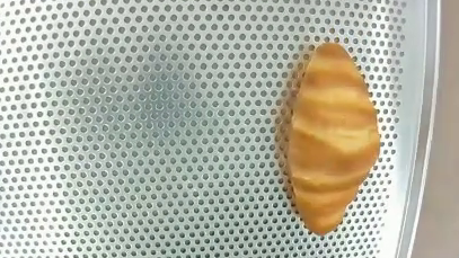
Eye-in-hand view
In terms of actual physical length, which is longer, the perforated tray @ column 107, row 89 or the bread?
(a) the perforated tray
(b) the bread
(a)
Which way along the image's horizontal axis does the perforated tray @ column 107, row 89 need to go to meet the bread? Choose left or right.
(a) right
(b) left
(a)
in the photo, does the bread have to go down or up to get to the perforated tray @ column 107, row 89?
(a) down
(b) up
(b)
